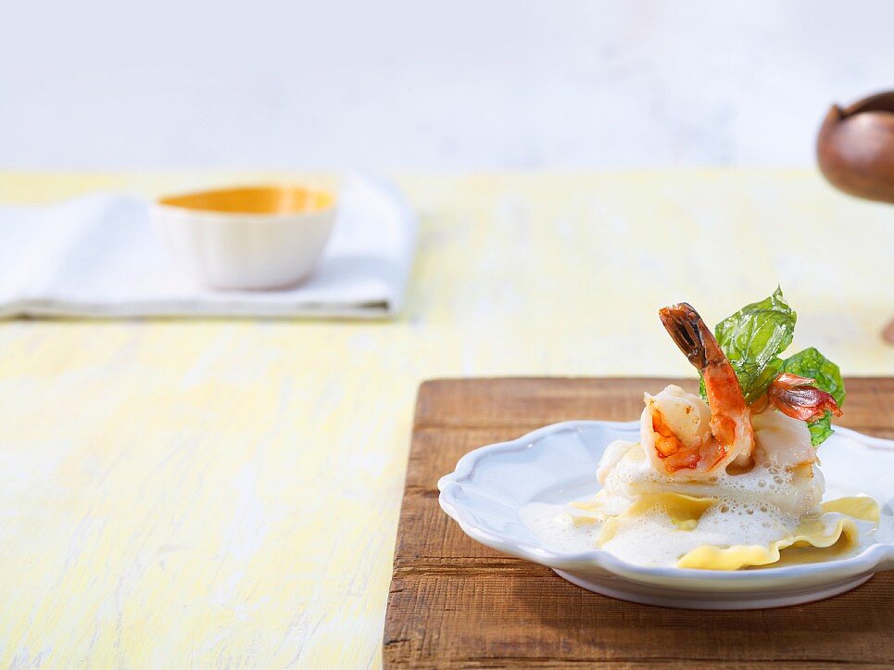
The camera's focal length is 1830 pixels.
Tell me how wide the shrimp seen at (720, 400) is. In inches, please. 1.5
